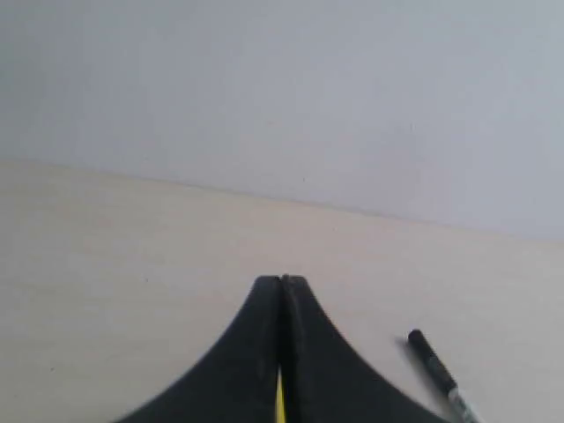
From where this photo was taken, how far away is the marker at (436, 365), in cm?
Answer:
Approximately 43.2 cm.
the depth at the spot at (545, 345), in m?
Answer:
Approximately 0.526 m.
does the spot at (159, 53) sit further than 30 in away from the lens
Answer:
No.
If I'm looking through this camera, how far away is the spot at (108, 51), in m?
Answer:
Approximately 0.584 m.
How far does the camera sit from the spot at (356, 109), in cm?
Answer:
Approximately 66.6 cm.
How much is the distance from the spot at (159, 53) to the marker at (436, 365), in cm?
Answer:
Approximately 50.7 cm.
